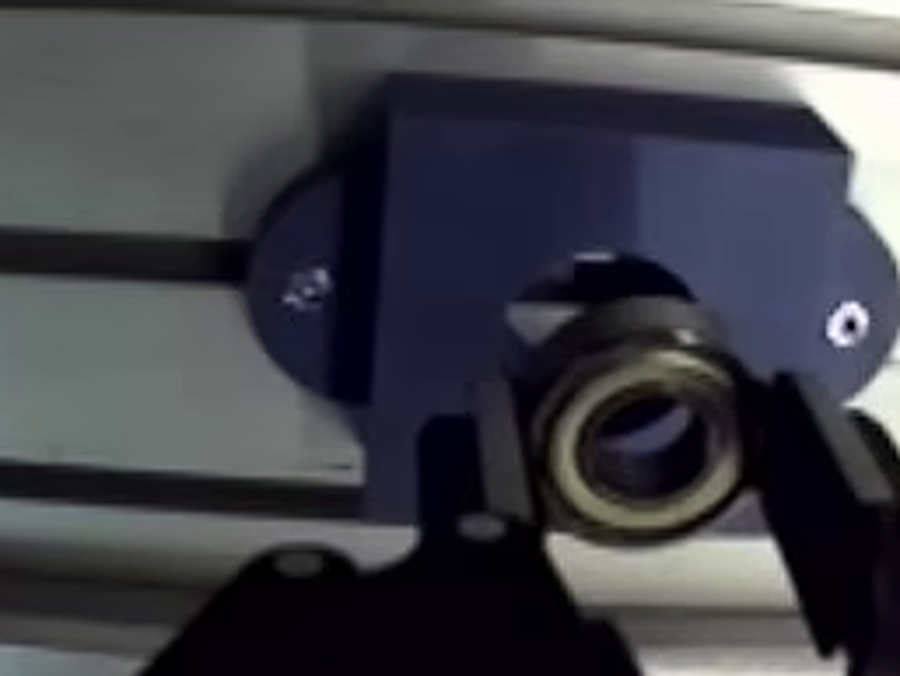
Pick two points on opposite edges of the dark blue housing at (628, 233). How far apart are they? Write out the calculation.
Actual span ~ 10.5 cm
Edge pixels: (257, 338), (850, 171)
Span in pixels = sqrt((850 - 257)**2 + (338 - 171)**2) = 616 px
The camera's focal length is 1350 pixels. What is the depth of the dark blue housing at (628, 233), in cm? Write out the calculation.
Distance = focal length * actual span / span in pixels = 1350 * 10.5 / 616 = 23.0 cm
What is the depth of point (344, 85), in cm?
22.6
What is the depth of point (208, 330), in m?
0.246
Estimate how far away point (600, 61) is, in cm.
22.5
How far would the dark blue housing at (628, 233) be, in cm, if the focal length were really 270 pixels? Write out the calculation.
Distance = focal length * actual span / span in pixels = 270 * 10.5 / 616 = 4.6 cm
